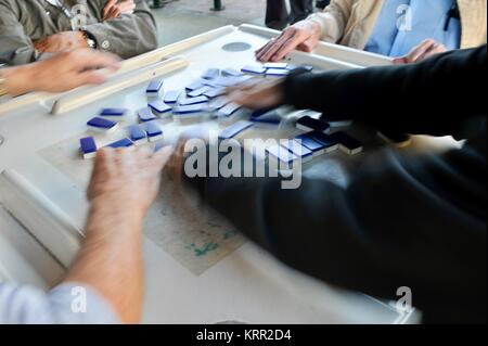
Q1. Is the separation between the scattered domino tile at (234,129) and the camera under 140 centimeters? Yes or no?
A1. Yes

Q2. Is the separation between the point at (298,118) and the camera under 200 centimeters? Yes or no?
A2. Yes

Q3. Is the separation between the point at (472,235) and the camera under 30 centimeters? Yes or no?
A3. No

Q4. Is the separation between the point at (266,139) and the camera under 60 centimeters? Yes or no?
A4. No

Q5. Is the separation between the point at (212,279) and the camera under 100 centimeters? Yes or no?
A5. Yes

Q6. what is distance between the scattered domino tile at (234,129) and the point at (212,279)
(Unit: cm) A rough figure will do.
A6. ~29 centimeters

